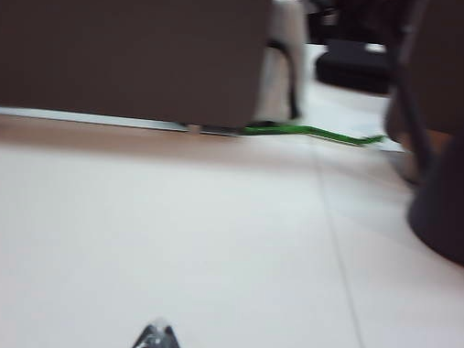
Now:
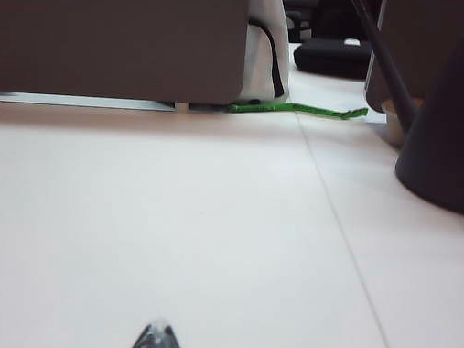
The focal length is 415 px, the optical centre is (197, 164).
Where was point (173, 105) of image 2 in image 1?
[186, 126]
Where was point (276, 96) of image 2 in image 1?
[291, 118]
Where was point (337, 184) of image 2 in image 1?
[346, 229]
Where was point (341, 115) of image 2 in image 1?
[356, 142]
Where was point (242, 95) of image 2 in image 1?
[256, 117]
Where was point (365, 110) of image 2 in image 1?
[382, 137]
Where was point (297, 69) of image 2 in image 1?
[317, 79]
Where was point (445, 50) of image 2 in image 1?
out of view
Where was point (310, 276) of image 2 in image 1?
[311, 344]
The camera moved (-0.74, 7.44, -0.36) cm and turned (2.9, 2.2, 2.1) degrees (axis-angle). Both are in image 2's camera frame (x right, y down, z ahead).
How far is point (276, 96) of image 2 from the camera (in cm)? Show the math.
Match in image 1: (291, 118)
Lens distortion: small
Corrected for the turn = (291, 118) rotated by (-2.9, -2.2, -2.1) degrees = (273, 136)
Parallax in y = 136 - 96 = 40 px
Pixels from centre = 136 - 164 = -28 px
Depth = (focal length * move down - pixels from centre * move ahead) / parallax = (415 * 7.44 - (-28) * (-0.36)) / 40 = (3087.6 - 10.08) / 40 = 3077.52 / 40 = 76.9 cm
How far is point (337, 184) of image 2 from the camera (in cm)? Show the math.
Match in image 1: (346, 229)
Lens distortion: small
Corrected for the turn = (346, 229) rotated by (-2.9, -2.2, -2.1) degrees = (332, 244)
Parallax in y = 244 - 184 = 60 px
Pixels from centre = 244 - 164 = 80 px
Depth = (focal length * move down - pixels from centre * move ahead) / parallax = (415 * 7.44 - 80 * (-0.36)) / 60 = (3087.6 - (-28.8)) / 60 = 3116.4 / 60 = 51.9 cm
